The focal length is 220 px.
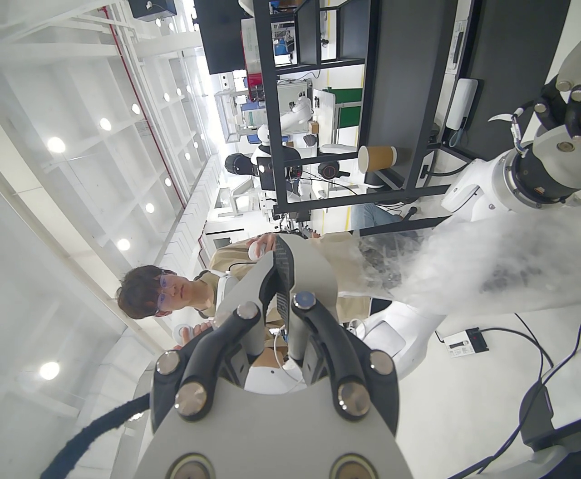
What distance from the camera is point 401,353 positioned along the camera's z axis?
35.7 cm

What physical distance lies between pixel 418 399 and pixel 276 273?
1742 millimetres

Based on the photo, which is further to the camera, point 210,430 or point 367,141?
point 367,141

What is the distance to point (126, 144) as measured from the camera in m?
3.350

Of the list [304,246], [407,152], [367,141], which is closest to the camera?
[304,246]

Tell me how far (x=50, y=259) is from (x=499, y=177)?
381.5cm

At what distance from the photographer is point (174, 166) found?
4110 millimetres

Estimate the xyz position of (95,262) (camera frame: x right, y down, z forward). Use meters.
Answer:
(-2.363, 0.265, 2.596)

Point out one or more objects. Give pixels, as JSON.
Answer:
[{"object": "bag", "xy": [476, 266]}]

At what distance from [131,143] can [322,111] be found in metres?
3.381

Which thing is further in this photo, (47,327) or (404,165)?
(47,327)

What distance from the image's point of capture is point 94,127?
9.189 feet

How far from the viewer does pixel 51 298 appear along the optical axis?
8.121 feet

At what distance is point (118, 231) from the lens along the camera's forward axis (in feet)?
10.179

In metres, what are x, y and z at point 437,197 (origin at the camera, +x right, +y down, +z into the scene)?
(0.917, -0.259, 1.305)

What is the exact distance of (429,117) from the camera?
45.0 cm

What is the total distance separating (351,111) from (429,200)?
0.840m

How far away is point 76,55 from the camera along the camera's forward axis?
7.958ft
